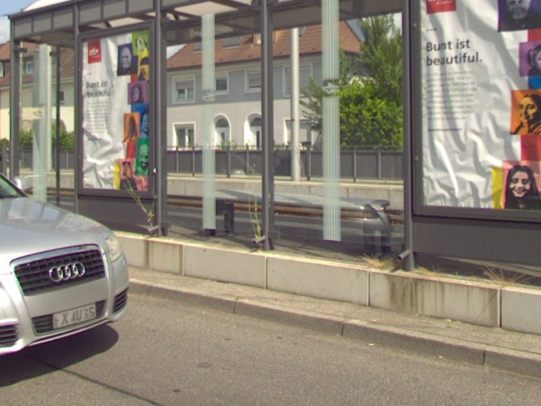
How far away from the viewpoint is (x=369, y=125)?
2872cm

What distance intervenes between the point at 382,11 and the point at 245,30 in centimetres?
186

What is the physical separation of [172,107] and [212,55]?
901 mm

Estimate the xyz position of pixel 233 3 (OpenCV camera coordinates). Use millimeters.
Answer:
(-448, -2336, 7877)

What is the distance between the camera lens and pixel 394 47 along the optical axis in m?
27.6

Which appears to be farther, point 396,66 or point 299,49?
point 299,49

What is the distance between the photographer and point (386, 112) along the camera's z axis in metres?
27.9

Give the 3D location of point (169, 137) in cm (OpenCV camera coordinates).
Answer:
(-107, -67, 693)

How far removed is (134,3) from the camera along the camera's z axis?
22.9 feet

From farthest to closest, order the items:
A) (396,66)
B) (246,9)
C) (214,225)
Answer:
(396,66), (246,9), (214,225)

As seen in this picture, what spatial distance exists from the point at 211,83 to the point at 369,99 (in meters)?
22.9

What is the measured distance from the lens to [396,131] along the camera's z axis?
28.0 meters

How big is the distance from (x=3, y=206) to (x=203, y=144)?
2170 millimetres

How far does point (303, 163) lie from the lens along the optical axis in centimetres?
1884

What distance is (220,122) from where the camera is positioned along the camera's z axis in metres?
6.57

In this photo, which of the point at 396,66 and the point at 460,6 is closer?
the point at 460,6

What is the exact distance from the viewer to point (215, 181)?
6559mm

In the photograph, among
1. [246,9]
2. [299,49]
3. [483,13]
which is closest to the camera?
[483,13]

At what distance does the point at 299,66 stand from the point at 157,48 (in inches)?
1183

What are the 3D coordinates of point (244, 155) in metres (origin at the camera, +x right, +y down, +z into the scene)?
(-0.80, -1.38, 20.01)

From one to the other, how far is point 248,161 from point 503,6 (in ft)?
49.8

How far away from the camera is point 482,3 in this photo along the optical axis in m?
4.93
